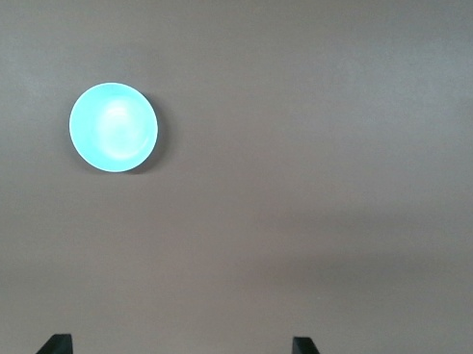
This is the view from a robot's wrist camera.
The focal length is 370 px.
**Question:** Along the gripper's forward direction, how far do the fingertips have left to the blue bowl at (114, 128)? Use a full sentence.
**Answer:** The forward offset of the blue bowl at (114, 128) from the gripper's fingertips along the approach axis is 40.0 centimetres.

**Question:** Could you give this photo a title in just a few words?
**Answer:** Lone Blue Bowl on Grey

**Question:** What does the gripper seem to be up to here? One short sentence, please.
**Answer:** It seems to be hovering over a grey surface, perhaps about to reach for the light blue bowl.

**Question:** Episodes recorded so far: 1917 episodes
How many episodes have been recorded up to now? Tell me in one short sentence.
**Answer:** So far, 1917 episodes have been recorded.

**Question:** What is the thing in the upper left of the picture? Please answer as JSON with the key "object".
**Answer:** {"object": "light blue bowl"}

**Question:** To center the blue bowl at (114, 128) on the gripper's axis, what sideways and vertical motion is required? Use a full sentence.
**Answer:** The gripper is lined up with the blue bowl at (114, 128) once it moves 12.6 centimetres left and 13.3 centimetres up.

